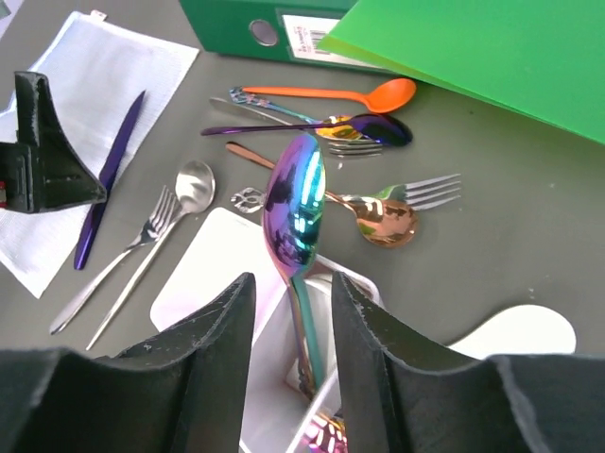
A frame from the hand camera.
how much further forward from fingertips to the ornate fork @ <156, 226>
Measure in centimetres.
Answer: around 16.3 centimetres
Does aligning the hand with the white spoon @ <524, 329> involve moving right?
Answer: yes
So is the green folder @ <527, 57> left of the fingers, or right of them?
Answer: right
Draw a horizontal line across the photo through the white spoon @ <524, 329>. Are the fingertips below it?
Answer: no
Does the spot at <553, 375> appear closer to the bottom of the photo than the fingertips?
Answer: yes
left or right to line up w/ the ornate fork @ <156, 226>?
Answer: left
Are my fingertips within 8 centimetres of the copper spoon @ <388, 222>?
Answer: no
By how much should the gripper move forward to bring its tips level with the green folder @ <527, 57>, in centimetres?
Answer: around 14.5 centimetres
